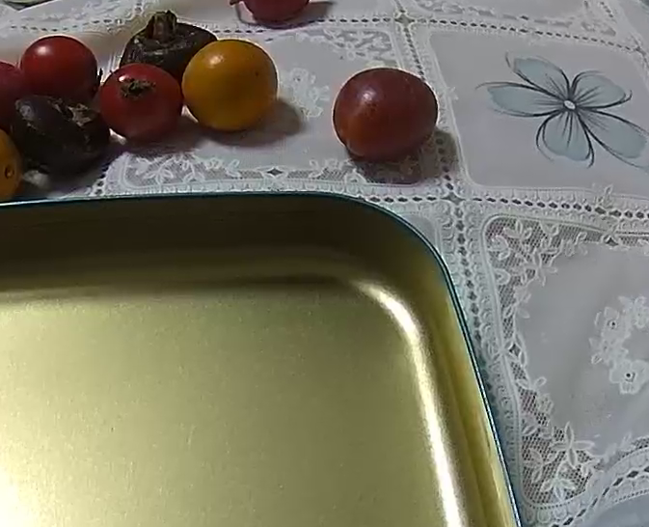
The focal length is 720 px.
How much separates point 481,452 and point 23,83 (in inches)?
9.09

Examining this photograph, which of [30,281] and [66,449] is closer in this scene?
[66,449]

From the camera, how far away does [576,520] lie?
0.652 feet

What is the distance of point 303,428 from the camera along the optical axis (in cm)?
21.3

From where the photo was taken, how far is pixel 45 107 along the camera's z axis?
10.37 inches

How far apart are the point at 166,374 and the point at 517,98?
202 mm

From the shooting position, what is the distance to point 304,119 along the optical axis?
0.979 feet

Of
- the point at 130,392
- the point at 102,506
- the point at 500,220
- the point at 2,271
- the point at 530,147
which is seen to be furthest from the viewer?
the point at 530,147

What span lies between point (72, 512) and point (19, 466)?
0.023 meters

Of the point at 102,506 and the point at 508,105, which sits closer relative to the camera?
the point at 102,506

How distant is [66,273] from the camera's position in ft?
0.781

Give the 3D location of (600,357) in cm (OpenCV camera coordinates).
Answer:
(9.8, 3.0, 24.1)

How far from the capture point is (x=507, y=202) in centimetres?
27.6

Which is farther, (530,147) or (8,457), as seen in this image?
(530,147)

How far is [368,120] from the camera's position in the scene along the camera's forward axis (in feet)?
0.882

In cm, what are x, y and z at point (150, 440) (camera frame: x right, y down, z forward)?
(-5.2, 5.2, 20.5)

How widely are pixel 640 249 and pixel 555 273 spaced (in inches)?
1.67

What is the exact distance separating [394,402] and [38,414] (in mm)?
112

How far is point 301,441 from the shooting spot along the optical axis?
20.9cm

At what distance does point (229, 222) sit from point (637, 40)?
0.280 m

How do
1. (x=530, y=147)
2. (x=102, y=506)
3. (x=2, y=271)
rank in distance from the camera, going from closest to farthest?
(x=102, y=506), (x=2, y=271), (x=530, y=147)

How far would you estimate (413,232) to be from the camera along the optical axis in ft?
0.735

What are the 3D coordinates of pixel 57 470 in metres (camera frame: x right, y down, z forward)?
(-0.079, 0.059, 0.195)
